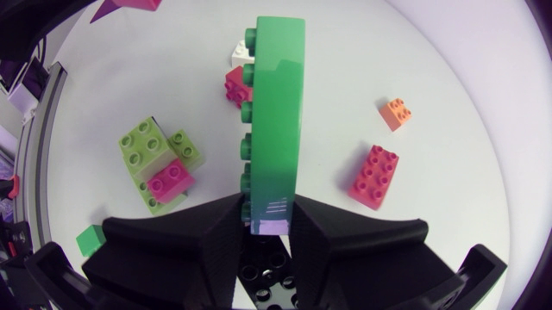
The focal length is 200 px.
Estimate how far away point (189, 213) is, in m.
0.07
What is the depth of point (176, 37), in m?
0.23
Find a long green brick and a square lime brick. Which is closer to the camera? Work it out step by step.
Long green brick: pixel (274, 41), depth ≈ 7.3 cm
Square lime brick: pixel (148, 153), depth ≈ 10.9 cm
Comparison: 7.3 < 10.9
Answer: long green brick
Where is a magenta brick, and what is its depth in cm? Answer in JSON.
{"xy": [173, 180], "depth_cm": 12.3}
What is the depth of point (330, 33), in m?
0.27
